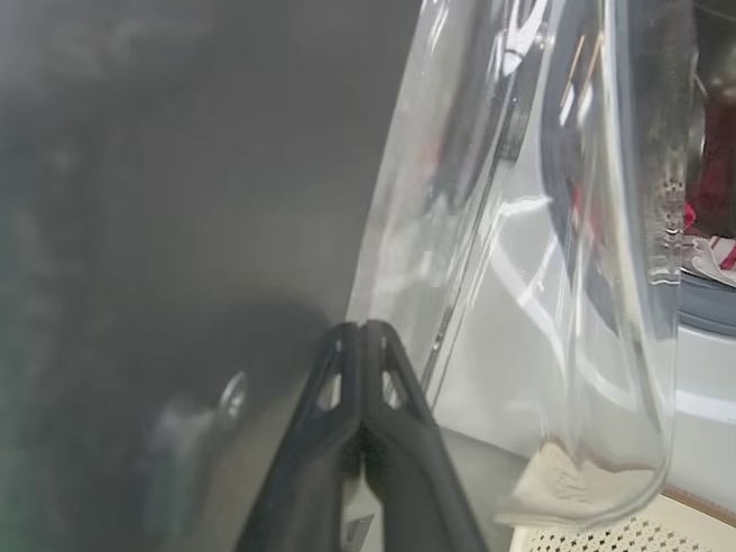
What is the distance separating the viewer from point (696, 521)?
54.2 cm

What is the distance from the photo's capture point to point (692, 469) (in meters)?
0.54

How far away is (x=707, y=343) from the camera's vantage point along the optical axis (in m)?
0.50

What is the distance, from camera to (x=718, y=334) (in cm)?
49.1

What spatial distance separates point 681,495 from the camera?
545mm

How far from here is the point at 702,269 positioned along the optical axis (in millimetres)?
533

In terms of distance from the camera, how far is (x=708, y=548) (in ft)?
1.78
